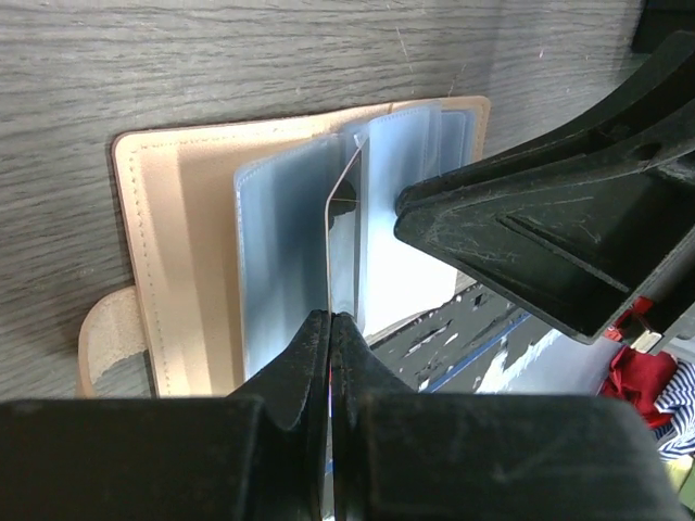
(1) Pixel <218, 185> or pixel <13, 297>, which one's closer?
Solution: pixel <13, 297>
(2) Pixel <141, 471> or pixel <517, 45>, which one's closer?
Solution: pixel <141, 471>
(3) Pixel <675, 369> or pixel <13, 109>, which one's closer?
Solution: pixel <13, 109>
(4) What is the distance between the camera and pixel <652, 371> (centimeters)? A rough figure will do.
Solution: 74
(5) Give an estimate of the distance between pixel <13, 297> and pixel <675, 369>. Measure in centimeters. A rough figure will do.
Solution: 88
(6) How far does pixel <652, 371> sit from pixel <141, 471> (centimeters)? A rough figure will do.
Solution: 87
